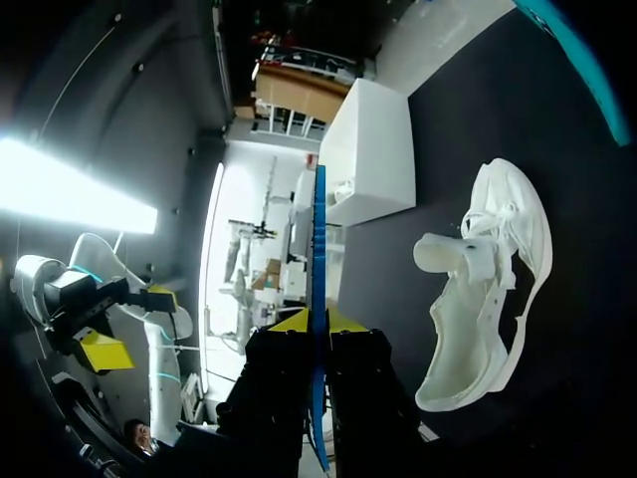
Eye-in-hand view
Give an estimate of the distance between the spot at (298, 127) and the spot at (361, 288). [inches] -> 201.0 in.
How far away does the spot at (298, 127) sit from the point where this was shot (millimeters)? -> 4785 mm.
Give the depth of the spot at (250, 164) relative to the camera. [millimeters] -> 4629 mm.
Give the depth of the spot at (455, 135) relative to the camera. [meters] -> 0.285 m.
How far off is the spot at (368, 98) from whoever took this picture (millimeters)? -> 392 mm.
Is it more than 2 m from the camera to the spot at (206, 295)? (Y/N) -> Y.
